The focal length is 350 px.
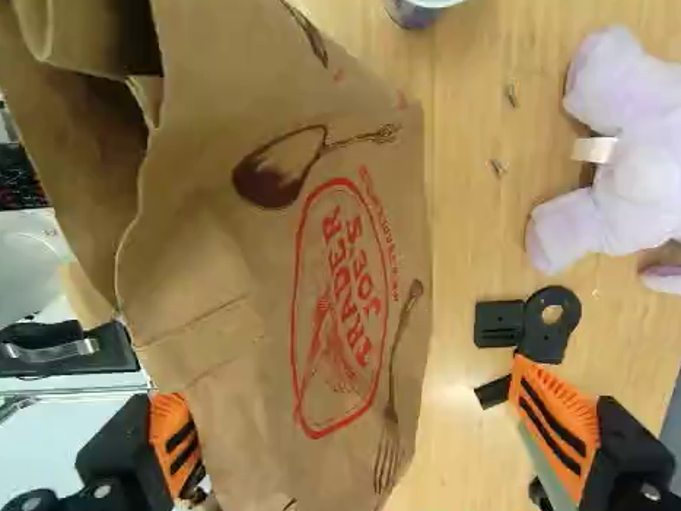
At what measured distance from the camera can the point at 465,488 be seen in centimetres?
51.4

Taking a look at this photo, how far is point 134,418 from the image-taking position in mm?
97

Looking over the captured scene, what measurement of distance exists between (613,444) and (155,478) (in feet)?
0.388

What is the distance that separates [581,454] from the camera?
86mm

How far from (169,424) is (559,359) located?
47.0 centimetres

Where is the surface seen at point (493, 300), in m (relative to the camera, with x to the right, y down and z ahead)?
(0.192, 0.056, 0.420)

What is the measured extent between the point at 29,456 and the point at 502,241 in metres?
2.107

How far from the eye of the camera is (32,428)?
1.478 meters

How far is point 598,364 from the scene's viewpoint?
16.96 inches

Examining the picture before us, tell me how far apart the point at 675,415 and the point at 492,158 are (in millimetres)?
500

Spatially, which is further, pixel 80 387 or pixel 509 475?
pixel 80 387

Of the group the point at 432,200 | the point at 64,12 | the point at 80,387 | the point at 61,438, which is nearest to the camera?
the point at 64,12

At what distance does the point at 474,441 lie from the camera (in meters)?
0.489

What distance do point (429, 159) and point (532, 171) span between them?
4.63 inches

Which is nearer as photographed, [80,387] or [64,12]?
[64,12]

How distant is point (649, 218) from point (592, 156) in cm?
7.6

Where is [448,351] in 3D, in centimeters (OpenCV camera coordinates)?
(14.4, 12.8, 44.5)

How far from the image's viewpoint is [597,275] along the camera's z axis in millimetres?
401

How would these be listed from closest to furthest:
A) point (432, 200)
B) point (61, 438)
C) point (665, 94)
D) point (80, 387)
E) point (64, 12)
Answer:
point (64, 12) → point (665, 94) → point (432, 200) → point (80, 387) → point (61, 438)

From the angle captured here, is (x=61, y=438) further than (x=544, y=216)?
Yes

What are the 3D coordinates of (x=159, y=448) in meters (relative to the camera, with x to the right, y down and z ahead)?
(-0.048, 0.051, 0.091)

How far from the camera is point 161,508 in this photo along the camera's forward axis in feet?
0.296

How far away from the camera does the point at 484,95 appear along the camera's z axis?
14.53 inches
